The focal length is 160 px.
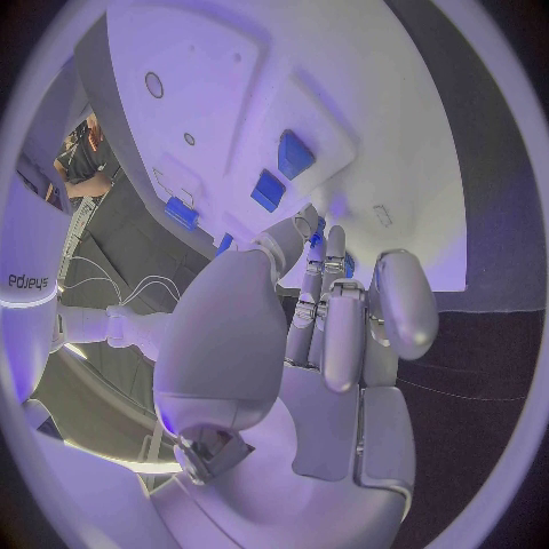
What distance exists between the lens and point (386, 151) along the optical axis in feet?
0.21

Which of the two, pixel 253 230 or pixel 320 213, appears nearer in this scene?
pixel 320 213

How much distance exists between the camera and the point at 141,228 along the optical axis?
1058 mm

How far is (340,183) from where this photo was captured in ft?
0.33

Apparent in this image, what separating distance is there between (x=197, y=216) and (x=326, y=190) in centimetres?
25.8

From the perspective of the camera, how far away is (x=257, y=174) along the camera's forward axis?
121 mm

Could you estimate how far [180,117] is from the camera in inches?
3.57

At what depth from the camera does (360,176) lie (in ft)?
0.28

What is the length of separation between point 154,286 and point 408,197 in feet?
4.95

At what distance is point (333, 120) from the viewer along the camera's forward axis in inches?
2.54

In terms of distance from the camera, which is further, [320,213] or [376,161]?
[320,213]

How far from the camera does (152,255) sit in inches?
43.47

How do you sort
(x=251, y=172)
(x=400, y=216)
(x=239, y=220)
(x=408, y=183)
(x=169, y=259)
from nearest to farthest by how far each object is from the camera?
(x=408, y=183) → (x=400, y=216) → (x=251, y=172) → (x=239, y=220) → (x=169, y=259)

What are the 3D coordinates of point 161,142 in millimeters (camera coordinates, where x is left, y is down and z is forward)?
(133, -123, 126)

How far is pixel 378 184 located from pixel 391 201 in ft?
0.05

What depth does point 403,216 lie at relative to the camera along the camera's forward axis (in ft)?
0.29

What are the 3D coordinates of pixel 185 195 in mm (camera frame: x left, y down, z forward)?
(125, -89, 183)

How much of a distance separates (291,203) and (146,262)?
1.48m

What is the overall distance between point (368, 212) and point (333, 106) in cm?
7.0

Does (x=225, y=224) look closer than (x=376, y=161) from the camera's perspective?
No

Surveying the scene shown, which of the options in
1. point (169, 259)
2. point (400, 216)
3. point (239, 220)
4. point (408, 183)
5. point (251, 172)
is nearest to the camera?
point (408, 183)

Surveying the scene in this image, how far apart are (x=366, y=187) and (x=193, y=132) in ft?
0.47

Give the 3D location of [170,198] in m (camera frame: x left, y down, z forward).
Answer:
(0.200, -0.117, 0.242)
